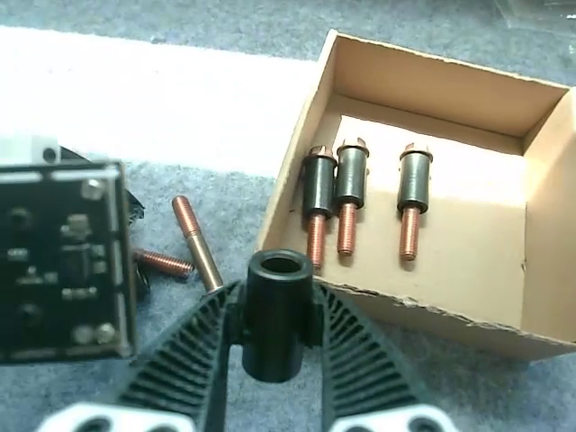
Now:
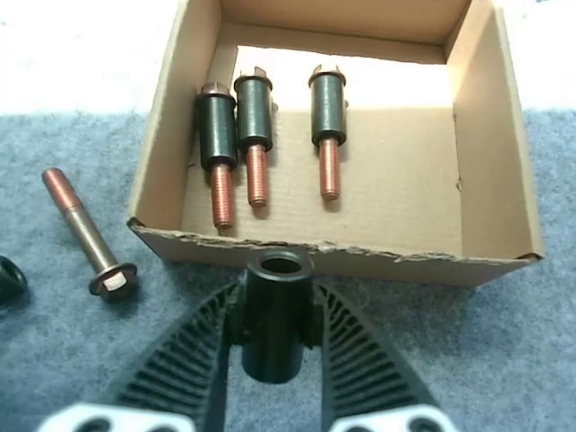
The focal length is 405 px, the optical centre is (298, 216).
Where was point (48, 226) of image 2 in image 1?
[172, 242]
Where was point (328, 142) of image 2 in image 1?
[411, 210]
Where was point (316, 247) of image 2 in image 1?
[401, 300]
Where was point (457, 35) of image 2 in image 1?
[538, 132]
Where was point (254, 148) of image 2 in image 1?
[348, 206]
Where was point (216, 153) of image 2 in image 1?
[317, 205]
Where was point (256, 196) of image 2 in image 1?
[345, 247]
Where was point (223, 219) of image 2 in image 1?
[315, 261]
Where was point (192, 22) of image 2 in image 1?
[316, 98]
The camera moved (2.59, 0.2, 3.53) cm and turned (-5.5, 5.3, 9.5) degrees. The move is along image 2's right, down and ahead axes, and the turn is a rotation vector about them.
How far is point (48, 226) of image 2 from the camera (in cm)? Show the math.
Same point in image 1: (172, 242)
Lens distortion: small
With the camera's turn undone = (172, 242) rotated by (5.5, -5.3, -9.5) degrees = (133, 228)
Shift in x = 133 − 48 = 85 px
Pixels from centre = 133 − 298 = -165 px
Depth = (focal length × move right − pixels from centre × move ahead) ÷ shift = (405 × 2.59 − (-165) × 3.53) ÷ 85 = (1048.95 − (-582.45)) ÷ 85 = 1631.4 ÷ 85 = 19.2 cm
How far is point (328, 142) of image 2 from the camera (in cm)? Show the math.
Same point in image 1: (411, 210)
Lens distortion: small
With the camera's turn undone = (411, 210) rotated by (5.5, -5.3, -9.5) degrees = (367, 156)
Shift in x = 367 − 328 = 39 px
Pixels from centre = 367 − 298 = 69 px
Depth = (focal length × move right − pixels from centre × move ahead) ÷ shift = (405 × 2.59 − 69 × 3.53) ÷ 39 = (1048.95 − 243.57) ÷ 39 = 805.38 ÷ 39 = 20.7 cm
